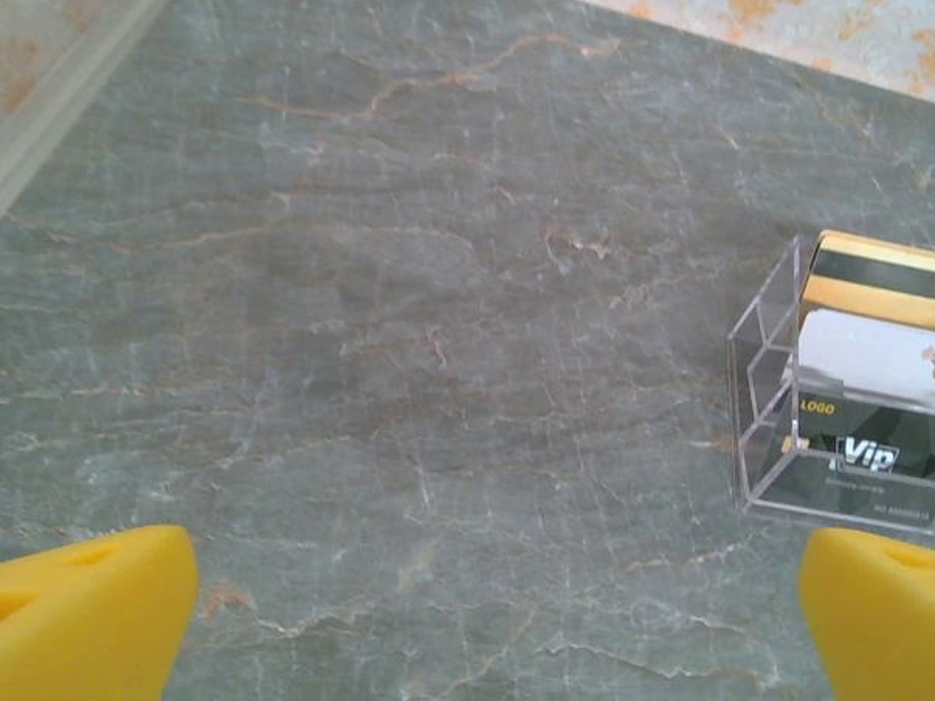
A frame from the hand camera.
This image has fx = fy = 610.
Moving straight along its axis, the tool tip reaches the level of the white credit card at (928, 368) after 178 millimeters.
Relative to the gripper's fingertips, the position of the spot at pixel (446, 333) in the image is higher.
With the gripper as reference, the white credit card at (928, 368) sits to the right.
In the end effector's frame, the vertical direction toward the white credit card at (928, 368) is down.
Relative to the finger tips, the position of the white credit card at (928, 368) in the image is higher.
